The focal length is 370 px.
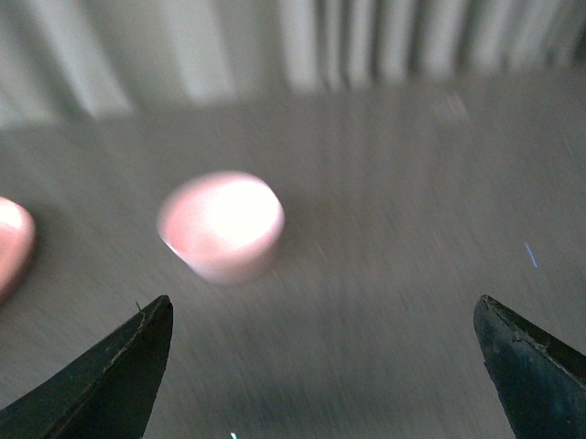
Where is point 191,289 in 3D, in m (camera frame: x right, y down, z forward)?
(-0.111, 0.072, 0.399)

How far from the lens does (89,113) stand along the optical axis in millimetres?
694

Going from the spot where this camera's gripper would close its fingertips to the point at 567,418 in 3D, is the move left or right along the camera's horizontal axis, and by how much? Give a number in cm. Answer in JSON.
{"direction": "right", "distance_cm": 4.5}

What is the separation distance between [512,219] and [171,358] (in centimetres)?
44.4

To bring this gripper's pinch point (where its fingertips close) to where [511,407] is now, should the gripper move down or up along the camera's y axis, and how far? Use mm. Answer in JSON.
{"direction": "down", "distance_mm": 21}

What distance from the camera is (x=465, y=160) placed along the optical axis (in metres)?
0.57

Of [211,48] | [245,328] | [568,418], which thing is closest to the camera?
[568,418]

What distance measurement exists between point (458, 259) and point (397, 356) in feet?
0.52

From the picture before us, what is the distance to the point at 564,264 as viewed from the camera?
408 millimetres

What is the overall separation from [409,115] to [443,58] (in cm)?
10.8

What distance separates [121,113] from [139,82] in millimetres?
79

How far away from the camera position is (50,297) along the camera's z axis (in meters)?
0.40

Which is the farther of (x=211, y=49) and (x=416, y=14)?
(x=211, y=49)

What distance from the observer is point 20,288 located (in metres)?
0.41

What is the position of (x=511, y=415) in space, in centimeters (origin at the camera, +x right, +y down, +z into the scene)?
(5.2, 4.5, 8.5)

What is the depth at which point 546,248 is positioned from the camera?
1.414 feet

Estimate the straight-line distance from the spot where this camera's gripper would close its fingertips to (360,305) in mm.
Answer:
289

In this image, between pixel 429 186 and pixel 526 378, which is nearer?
pixel 526 378

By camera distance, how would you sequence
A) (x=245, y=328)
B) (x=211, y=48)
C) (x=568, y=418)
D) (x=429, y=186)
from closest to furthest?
(x=568, y=418) < (x=245, y=328) < (x=429, y=186) < (x=211, y=48)

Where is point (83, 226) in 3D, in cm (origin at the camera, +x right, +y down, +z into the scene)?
(-29.0, 0.3, 50.1)

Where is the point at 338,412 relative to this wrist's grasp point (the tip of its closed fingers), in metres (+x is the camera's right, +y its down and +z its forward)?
(0.028, 0.129, 0.190)

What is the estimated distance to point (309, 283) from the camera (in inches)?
15.82

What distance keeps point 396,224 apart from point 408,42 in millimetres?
329

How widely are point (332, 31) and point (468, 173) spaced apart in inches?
12.50

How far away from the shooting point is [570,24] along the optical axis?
598 millimetres

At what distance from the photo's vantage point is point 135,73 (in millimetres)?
646
